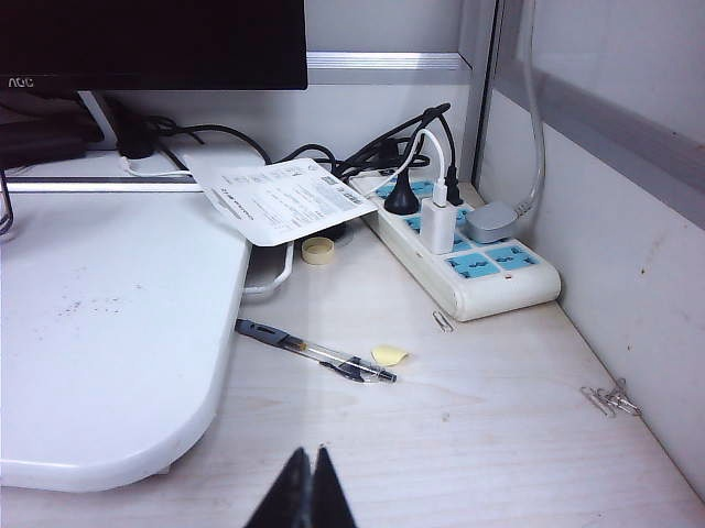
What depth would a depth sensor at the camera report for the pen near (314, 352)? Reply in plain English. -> 37.6 centimeters or so.
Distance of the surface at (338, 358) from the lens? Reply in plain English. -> 37.0 centimeters, roughly.
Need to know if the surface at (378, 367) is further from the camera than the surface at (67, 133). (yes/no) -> no
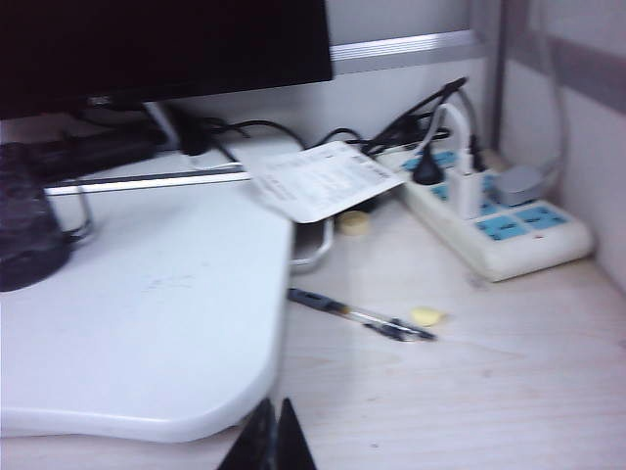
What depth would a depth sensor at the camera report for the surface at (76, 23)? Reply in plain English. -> 47.3 centimeters or so.
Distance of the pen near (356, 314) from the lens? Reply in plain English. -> 37.1 centimeters, roughly.
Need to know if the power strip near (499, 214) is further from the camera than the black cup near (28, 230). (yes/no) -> yes
